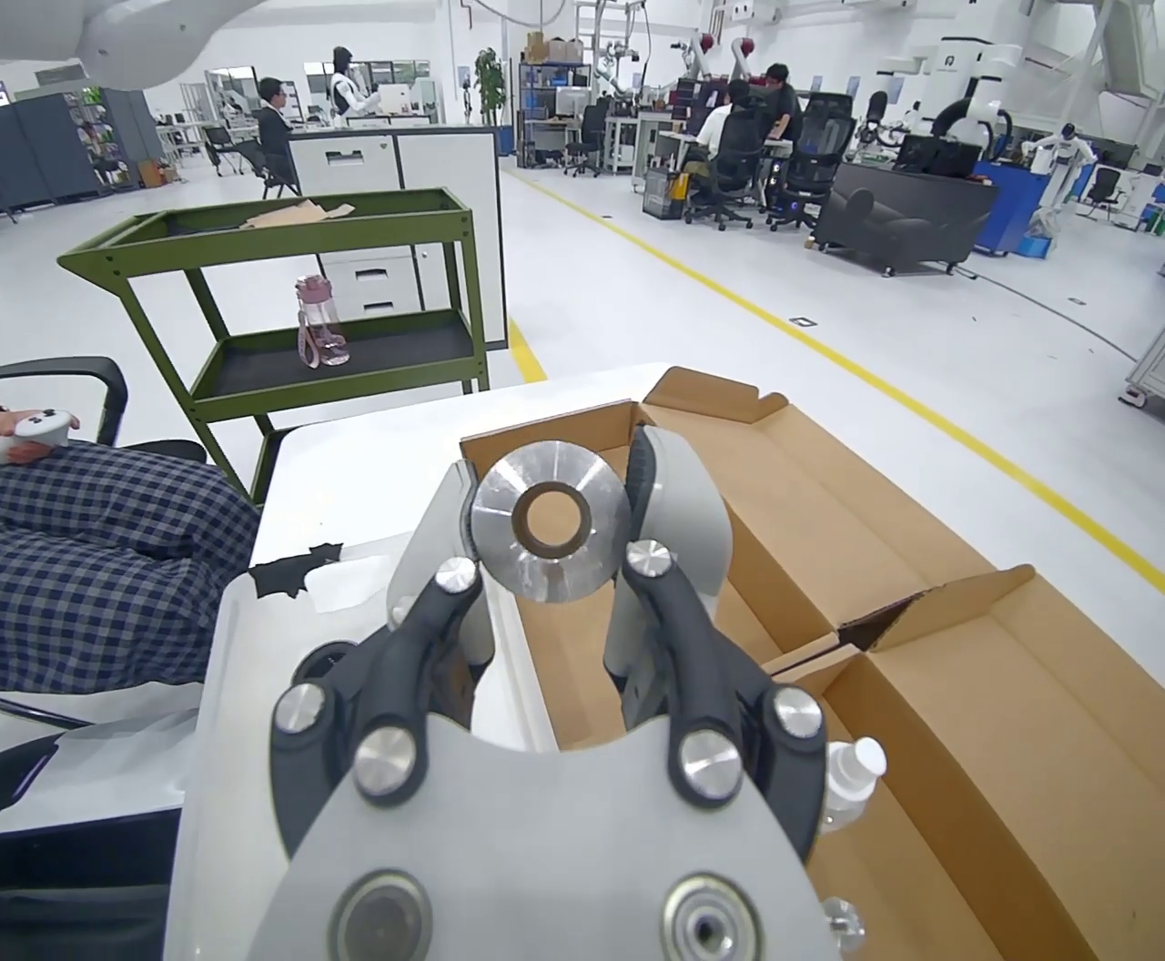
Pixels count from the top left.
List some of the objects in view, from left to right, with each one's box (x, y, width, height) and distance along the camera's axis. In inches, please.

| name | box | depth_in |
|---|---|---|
| green utility cart | [58, 189, 431, 314] | 39.8 |
| cardboard box | [138, 160, 28, 27] | 162.9 |
| white cabinet | [291, 126, 217, 221] | 61.7 |
| pink water bottle | [296, 275, 54, 94] | 42.2 |
| green potted plant | [474, 48, 32, 78] | 201.9 |
| cardboard box | [523, 31, 27, 33] | 198.7 |
| black office chair | [563, 98, 46, 79] | 221.9 |
| black office chair | [684, 107, 79, 124] | 158.5 |
| black office chair | [766, 93, 90, 137] | 151.0 |
| white plastic bottle | [820, 737, 66, 98] | 7.3 |

